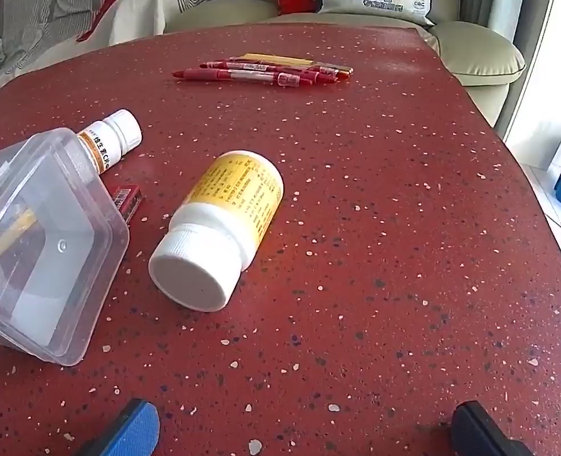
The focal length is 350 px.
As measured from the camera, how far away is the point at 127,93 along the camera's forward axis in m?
0.315

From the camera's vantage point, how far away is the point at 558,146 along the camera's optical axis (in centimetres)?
111.8

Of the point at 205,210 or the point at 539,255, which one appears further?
the point at 539,255

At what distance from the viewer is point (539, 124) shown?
42.44 inches

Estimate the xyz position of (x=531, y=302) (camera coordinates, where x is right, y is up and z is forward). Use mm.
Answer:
(113, -28, 128)

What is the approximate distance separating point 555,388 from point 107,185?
25.7 cm

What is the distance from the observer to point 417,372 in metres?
0.112

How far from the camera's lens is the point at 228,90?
0.289 m

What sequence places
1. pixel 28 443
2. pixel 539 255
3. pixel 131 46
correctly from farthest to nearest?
pixel 131 46
pixel 539 255
pixel 28 443

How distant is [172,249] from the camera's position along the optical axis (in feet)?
0.372

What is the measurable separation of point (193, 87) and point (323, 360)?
0.897ft

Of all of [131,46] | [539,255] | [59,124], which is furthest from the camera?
[131,46]

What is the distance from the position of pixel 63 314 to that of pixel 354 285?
0.121 meters

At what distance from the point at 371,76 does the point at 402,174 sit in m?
0.161

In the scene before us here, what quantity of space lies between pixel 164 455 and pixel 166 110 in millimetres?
252

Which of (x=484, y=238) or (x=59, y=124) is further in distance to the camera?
(x=59, y=124)

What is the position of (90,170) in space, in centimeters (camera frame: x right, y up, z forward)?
(-7.7, 2.7, 12.8)

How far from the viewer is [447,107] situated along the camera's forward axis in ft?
0.867

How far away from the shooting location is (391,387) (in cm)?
10.9

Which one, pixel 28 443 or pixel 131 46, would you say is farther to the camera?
pixel 131 46

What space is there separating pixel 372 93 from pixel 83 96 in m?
0.303

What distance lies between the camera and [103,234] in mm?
142

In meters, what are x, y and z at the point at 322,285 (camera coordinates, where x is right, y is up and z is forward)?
(0.017, -0.023, 0.141)
